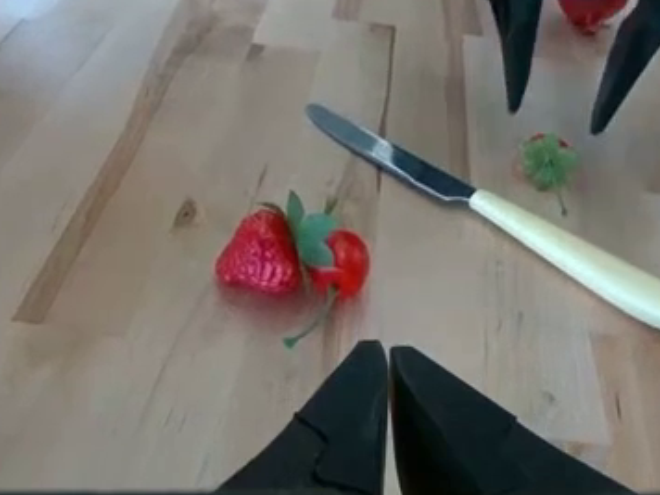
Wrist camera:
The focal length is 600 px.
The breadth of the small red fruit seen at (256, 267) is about 28 mm.
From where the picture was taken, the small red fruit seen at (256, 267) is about 224 mm away.
